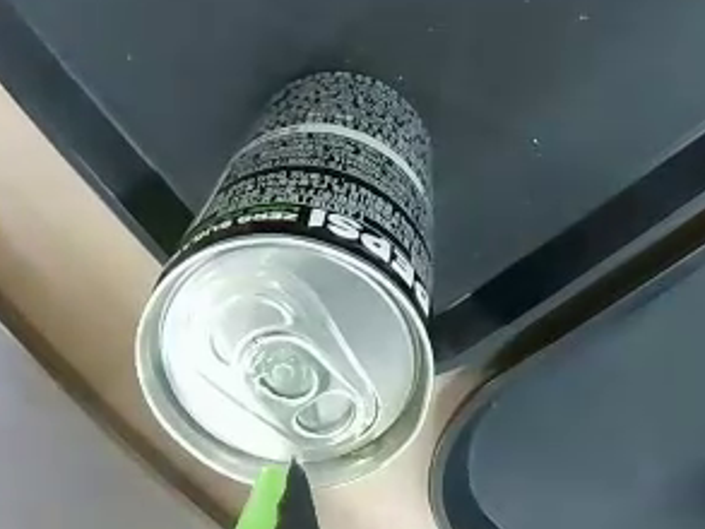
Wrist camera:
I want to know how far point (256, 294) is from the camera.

13.9 centimeters

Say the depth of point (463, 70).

23.7 centimeters

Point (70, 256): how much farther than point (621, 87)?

3.7 centimeters

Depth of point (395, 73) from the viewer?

23.9 centimeters

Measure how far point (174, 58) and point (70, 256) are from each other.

7.6 centimeters

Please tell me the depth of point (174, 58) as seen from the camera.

24.1 centimeters

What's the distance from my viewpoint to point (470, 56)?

23.5 centimeters

